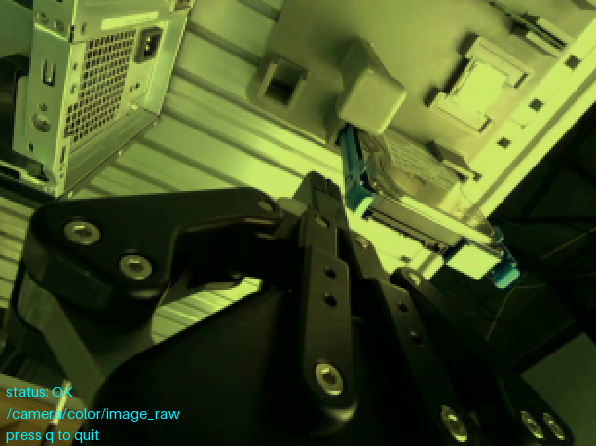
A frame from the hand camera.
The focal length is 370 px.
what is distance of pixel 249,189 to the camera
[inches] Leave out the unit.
4.7
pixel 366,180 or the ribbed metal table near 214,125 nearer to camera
pixel 366,180
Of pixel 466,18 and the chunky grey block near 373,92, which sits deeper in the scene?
pixel 466,18
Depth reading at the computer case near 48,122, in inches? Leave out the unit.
7.2
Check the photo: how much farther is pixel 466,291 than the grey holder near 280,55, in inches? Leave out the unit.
47.1
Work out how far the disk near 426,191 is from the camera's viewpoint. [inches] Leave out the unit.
9.5
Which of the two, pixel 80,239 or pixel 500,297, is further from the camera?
pixel 500,297
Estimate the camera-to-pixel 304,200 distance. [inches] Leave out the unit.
6.0
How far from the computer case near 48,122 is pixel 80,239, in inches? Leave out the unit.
5.8
